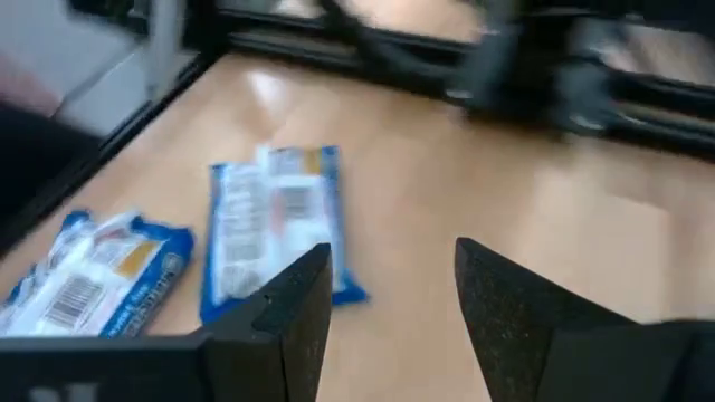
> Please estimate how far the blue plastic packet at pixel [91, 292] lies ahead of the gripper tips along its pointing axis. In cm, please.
10.3cm.
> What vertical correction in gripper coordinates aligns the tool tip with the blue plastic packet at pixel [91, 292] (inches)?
Down 3.2in.
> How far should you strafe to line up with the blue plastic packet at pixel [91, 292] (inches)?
Left 7.3in.
